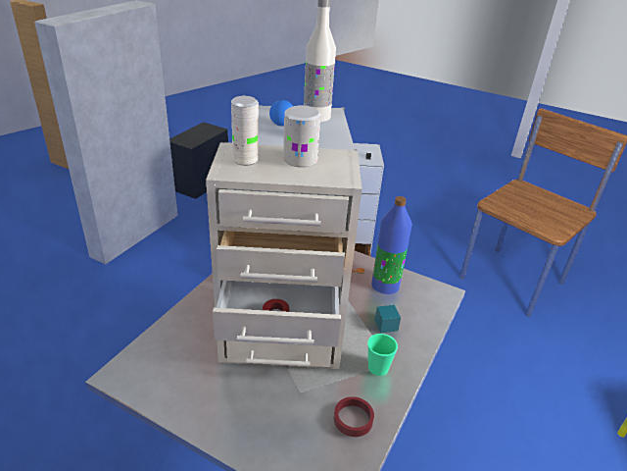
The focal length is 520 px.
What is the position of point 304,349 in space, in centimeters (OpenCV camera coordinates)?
(-2.3, 28.1, 129.0)

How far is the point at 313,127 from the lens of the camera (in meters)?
1.059

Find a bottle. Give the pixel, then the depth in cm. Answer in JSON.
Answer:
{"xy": [392, 248], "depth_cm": 150.0}

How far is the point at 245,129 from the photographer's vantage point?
41.19 inches

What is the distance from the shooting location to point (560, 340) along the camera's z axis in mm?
2468

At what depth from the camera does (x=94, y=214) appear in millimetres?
2549

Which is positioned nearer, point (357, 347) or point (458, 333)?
point (357, 347)

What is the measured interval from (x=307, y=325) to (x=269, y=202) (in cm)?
26.1

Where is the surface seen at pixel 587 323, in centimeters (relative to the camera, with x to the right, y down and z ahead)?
(133.9, 42.9, 257.3)

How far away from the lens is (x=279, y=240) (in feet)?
4.034

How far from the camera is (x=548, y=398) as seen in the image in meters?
2.180

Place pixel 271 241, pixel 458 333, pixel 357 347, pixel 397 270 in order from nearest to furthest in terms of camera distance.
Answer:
pixel 271 241 → pixel 357 347 → pixel 397 270 → pixel 458 333

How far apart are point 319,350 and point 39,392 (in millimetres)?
1380

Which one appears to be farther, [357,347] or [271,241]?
[357,347]

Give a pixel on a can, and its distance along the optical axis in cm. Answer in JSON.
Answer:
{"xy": [244, 130], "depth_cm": 104.7}

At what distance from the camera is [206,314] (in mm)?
1480

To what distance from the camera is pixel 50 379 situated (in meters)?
2.113

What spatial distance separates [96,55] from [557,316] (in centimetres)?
247.7

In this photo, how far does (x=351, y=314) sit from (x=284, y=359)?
0.932 ft
